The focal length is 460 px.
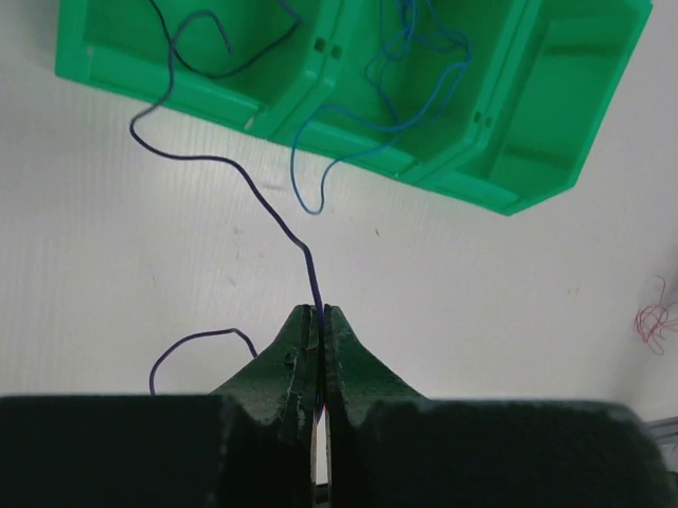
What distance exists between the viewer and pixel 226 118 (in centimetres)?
27.1

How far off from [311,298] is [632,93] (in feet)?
1.344

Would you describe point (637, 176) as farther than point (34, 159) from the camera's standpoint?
Yes

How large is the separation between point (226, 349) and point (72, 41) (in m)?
0.244

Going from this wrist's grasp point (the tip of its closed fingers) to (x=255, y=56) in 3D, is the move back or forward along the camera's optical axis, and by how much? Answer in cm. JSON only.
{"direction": "forward", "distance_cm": 13.2}

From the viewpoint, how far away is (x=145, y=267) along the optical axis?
315mm

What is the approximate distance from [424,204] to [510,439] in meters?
0.394

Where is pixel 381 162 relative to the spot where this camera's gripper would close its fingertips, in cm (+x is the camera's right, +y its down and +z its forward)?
(3.6, -8.5, 18.0)

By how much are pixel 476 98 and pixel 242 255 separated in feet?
0.650

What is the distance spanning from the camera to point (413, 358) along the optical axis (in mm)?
486

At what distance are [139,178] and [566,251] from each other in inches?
18.51

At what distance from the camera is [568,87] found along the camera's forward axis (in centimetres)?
37.9

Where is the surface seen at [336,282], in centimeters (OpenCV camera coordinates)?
(-0.3, 2.4, 39.9)

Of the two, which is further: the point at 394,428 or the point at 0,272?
the point at 0,272

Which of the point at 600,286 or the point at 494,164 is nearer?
the point at 494,164

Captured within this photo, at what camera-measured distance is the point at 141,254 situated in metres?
0.311

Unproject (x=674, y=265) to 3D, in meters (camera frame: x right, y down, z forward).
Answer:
(0.487, 0.016, 0.671)

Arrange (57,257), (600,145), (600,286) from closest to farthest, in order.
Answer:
(57,257) < (600,145) < (600,286)

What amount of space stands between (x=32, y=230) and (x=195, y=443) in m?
0.305

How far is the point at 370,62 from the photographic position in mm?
336

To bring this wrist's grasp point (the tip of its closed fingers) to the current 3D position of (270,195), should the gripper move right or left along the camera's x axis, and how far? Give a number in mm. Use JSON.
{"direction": "left", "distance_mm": 45}

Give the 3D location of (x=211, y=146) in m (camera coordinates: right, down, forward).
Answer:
(-0.087, -0.073, 0.308)

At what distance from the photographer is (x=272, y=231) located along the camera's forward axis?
1.156 ft

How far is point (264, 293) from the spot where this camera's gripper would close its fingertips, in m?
0.226

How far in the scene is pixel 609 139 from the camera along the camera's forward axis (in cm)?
50.2

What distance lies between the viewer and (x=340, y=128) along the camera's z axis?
0.980 ft

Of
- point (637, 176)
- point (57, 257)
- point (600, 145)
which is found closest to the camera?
point (57, 257)
